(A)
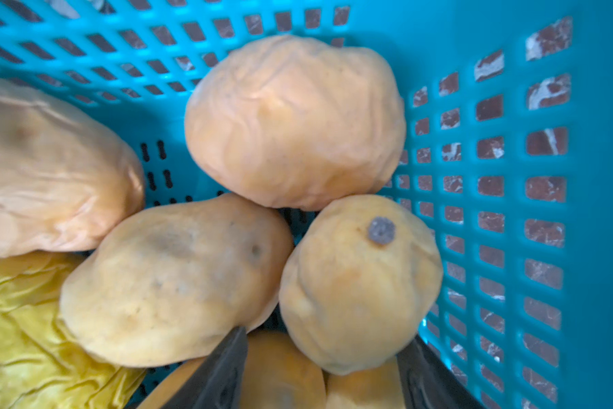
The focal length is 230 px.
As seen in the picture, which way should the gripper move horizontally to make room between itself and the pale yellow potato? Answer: right
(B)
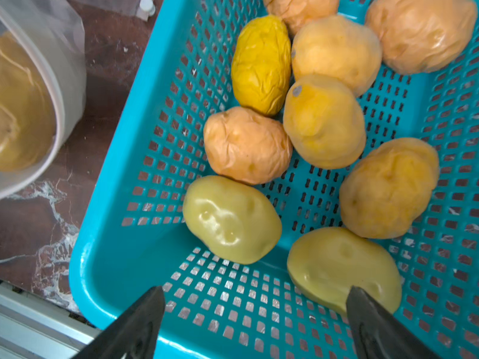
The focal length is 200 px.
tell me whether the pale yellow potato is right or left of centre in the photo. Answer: right
